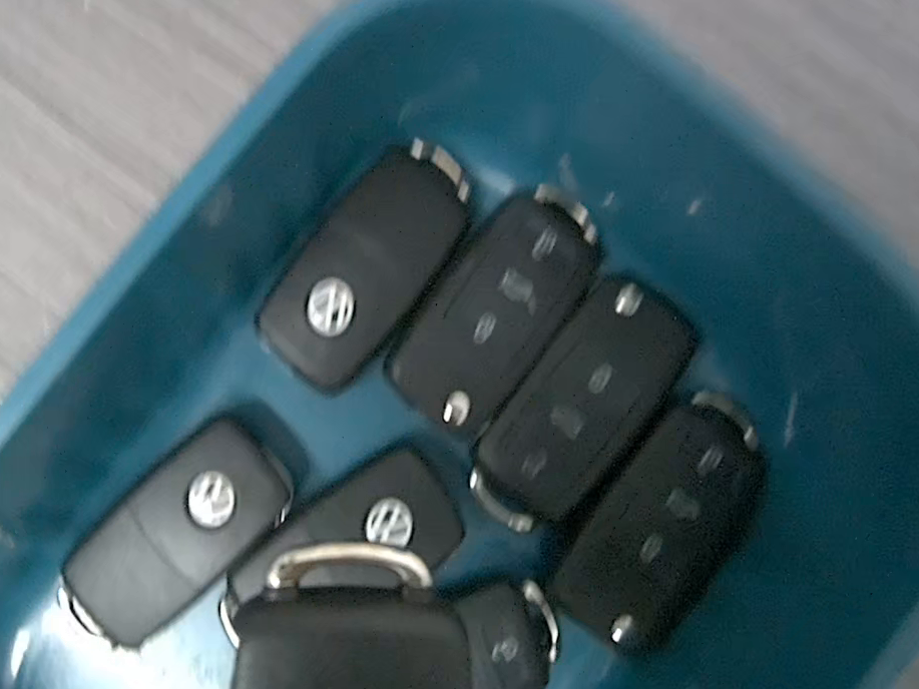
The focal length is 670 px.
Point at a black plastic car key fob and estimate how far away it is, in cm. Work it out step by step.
Location: (572, 420)
Opposite edges: (502, 516), (661, 298)
Size in pixels = √((661 - 502)² + (516 - 298)²) = 270 px
Real size ≈ 6.5 cm
Distance = focal length × real size / size in pixels = 670 × 6.5 / 270 = 16.1 cm
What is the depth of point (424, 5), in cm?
13.4
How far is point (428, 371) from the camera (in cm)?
16.9
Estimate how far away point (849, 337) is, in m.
0.15
